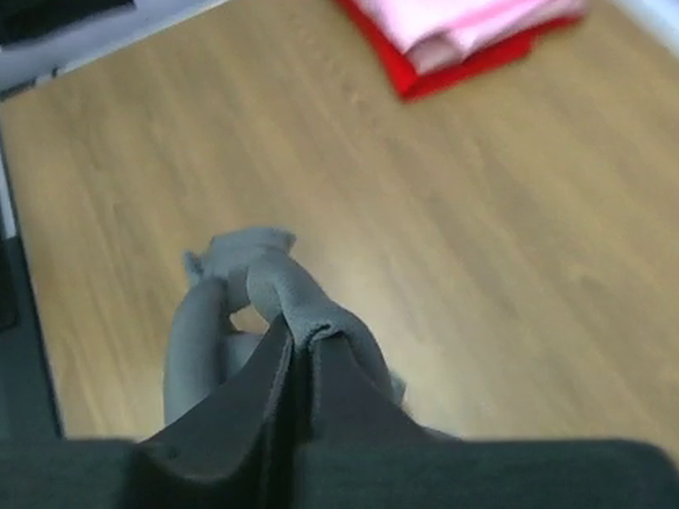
The point at (31, 159) sits 29.1 inches from the camera.
The point at (220, 23) sits 31.5 inches from the camera.
The point at (177, 298) sits 24.1 inches from the camera.
The point at (532, 262) sits 22.5 inches from the camera.
The point at (275, 103) sits 28.2 inches from the camera.
The point at (660, 337) sits 20.5 inches from the camera.
The point at (599, 172) is at a depth of 23.9 inches.
